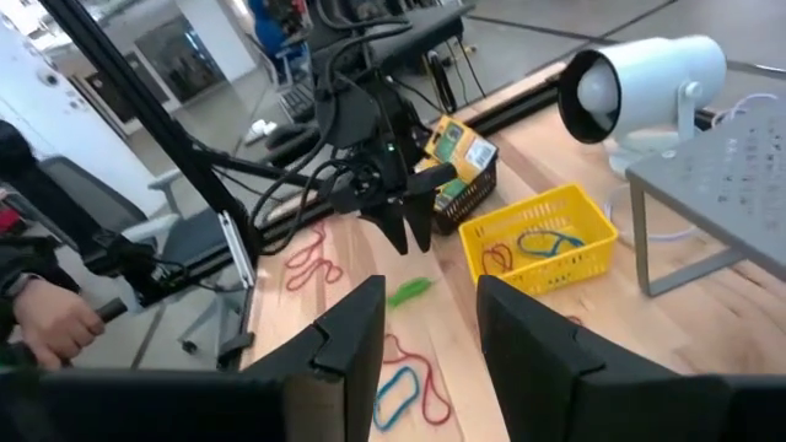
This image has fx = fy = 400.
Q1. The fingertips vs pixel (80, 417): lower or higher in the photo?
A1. Higher.

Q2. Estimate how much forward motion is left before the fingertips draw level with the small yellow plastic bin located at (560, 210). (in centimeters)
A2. 37.7 cm.

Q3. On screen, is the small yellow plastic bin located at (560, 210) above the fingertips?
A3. Yes.

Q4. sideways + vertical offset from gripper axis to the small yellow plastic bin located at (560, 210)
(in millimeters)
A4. 198 mm right, 105 mm down.

